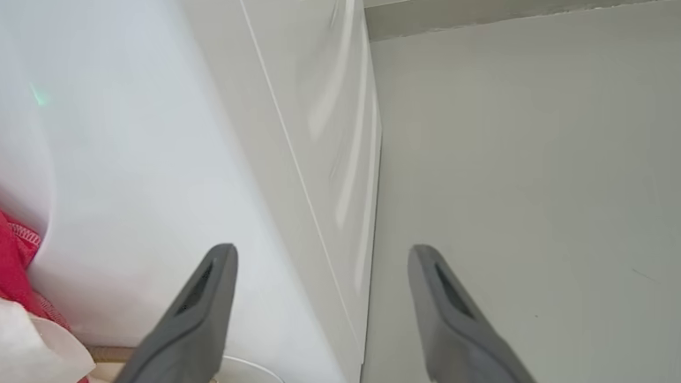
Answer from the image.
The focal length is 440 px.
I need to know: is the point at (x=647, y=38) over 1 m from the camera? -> Nope.
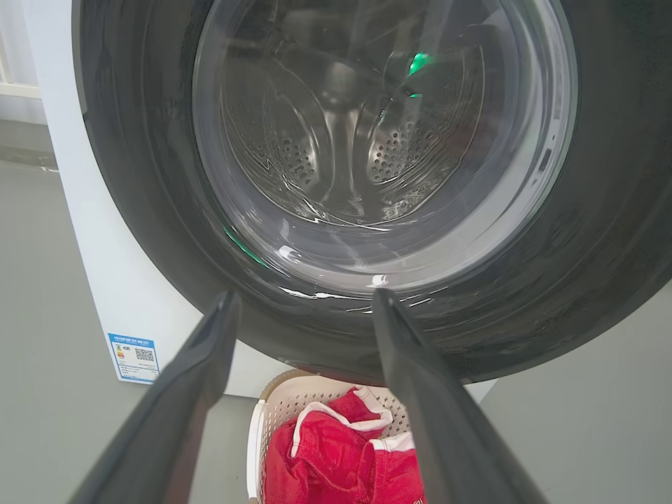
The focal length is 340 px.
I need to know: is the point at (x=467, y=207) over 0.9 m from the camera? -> Nope.
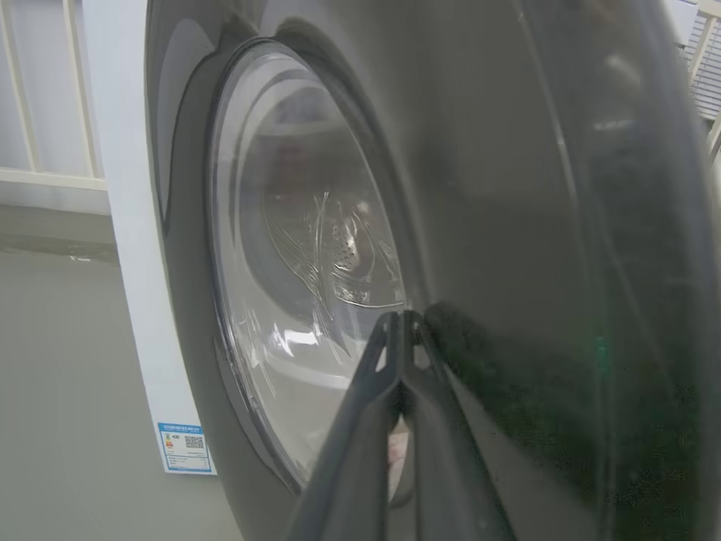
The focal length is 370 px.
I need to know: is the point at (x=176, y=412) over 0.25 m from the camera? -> Yep.
